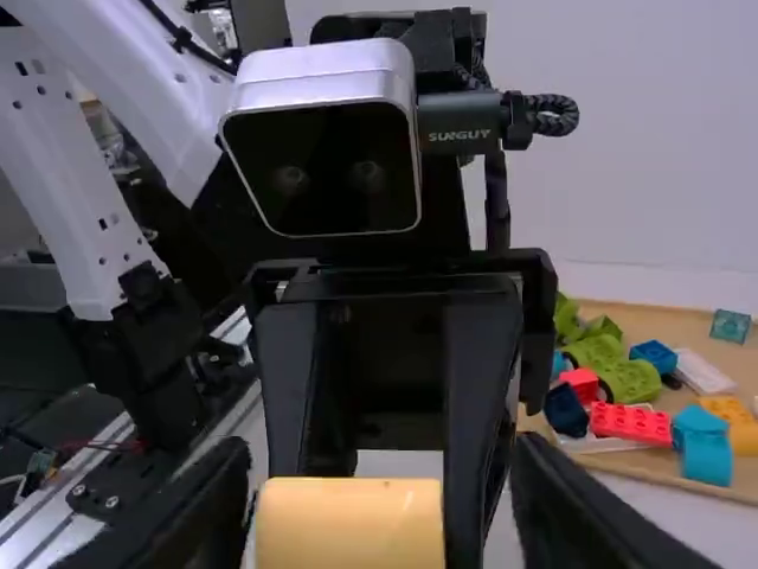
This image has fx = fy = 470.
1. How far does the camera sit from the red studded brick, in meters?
0.41
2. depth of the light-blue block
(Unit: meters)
0.37
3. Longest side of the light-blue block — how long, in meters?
0.06
